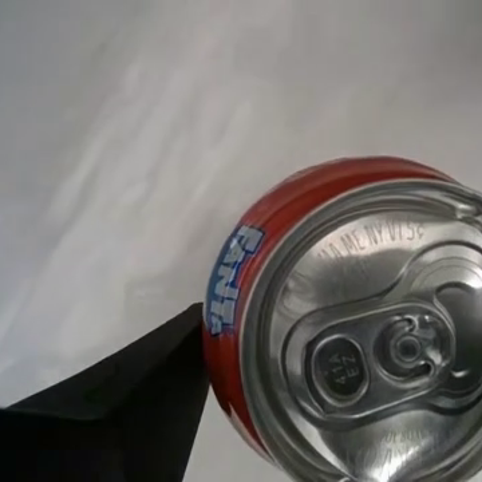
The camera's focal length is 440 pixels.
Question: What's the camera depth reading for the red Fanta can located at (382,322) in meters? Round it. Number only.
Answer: 0.07

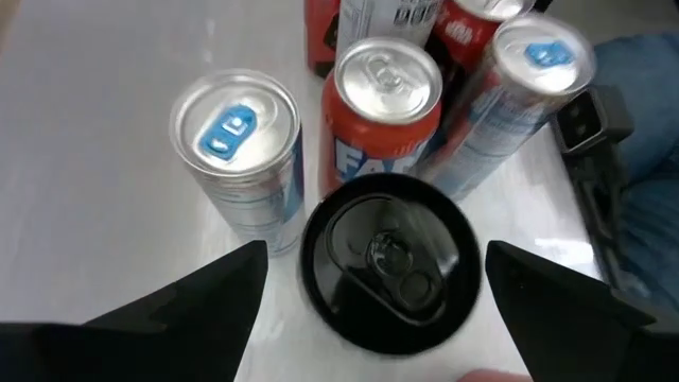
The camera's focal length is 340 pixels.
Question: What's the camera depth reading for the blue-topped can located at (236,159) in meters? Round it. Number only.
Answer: 0.14

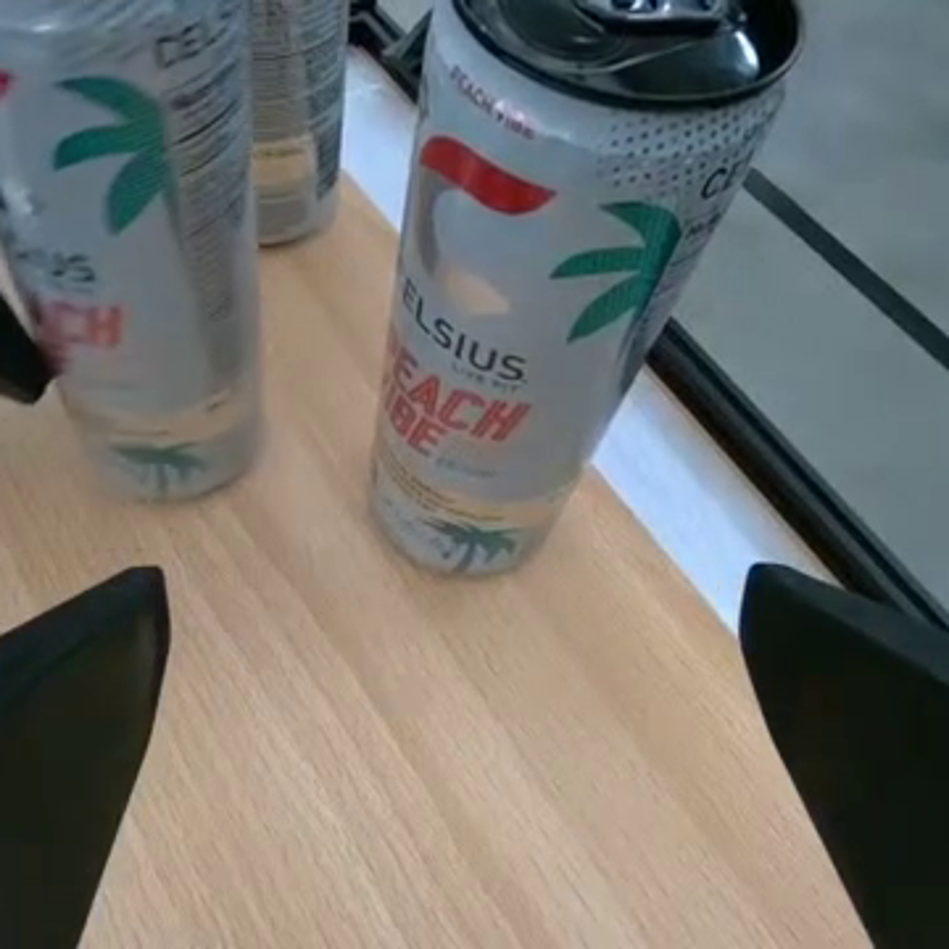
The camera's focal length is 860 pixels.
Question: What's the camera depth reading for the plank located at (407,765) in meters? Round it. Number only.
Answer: 0.22

